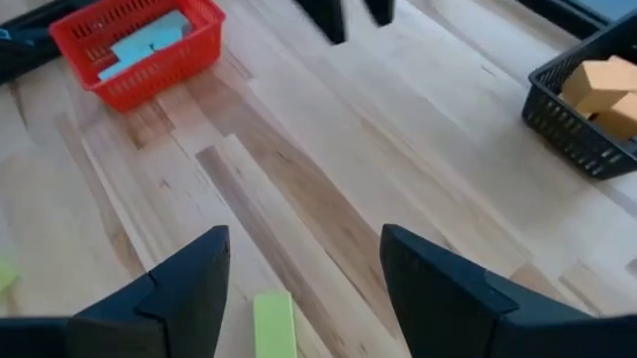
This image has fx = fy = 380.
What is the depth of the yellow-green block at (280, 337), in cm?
27.3
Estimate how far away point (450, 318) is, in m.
0.071
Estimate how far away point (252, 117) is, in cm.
38.3
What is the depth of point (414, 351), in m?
0.086
